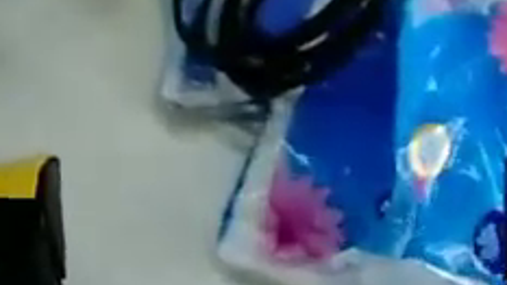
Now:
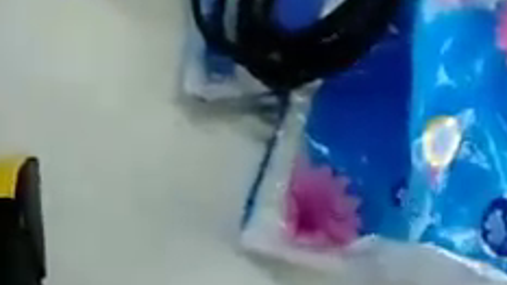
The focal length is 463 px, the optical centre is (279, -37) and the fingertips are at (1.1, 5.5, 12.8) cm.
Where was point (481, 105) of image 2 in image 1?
[473, 113]
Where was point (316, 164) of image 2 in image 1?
[296, 175]
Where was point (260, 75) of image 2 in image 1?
[240, 81]
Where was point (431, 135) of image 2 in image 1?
[418, 145]
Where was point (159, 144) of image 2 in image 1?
[138, 153]
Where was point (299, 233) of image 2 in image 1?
[278, 248]
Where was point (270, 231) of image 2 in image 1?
[248, 245]
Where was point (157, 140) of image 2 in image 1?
[136, 149]
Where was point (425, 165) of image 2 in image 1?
[412, 176]
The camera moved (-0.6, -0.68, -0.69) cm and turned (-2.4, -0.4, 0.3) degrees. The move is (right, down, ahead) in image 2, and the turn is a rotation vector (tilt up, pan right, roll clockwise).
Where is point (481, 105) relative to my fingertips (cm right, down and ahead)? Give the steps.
Match in image 1: (473, 113)
Lens distortion: large, but it has little effect on this depth
With the camera's turn undone = (473, 113) rotated by (2.4, 0.4, -0.3) degrees = (475, 91)
Disparity in y = 91 - 105 = -14 px
Pixels from centre = 91 - (-37) = 128 px
Depth = (focal length * move down - pixels from centre * move ahead) / disparity = (463 * (-0.68) - 128 * (-0.69)) / (-14) = (-314.84 - (-88.32)) / (-14) = -226.52 / (-14) = 16.2 cm
Right of the camera: about 7.9 cm
Down from the camera: about 5.5 cm
Offset = (right, down, depth) - fingertips = (7.9, 5.5, 16.2) - (1.1, 5.5, 12.8) = (6.8, 0.0, 3.4) cm
Between the fingers? no
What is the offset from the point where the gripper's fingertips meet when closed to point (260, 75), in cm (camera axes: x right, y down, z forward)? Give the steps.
Match in image 1: (240, 81)
Lens distortion: small
With the camera's turn undone = (240, 81) rotated by (2.4, 0.4, -0.3) degrees = (244, 61)
Disparity in x = 244 - 260 = -16 px
Pixels from centre = 244 - 279 = -35 px
Depth = (focal length * move right - pixels from centre * move ahead) / disparity = (463 * (-0.6) - (-35) * (-0.69)) / (-16) = (-277.8 - 24.15) / (-16) = -301.95 / (-16) = 18.9 cm
Right of the camera = (x - centre x) * depth / focal length = (260 - 279) * 18.9 / 463 = -0.8 cm
Down from the camera = (y - centre y) * depth / focal length = (75 - (-37)) * 18.9 / 463 = 4.6 cm
Offset = (right, down, depth) - fingertips = (-0.8, 4.6, 18.9) - (1.1, 5.5, 12.8) = (-1.9, -0.9, 6.1) cm
Between the fingers? no
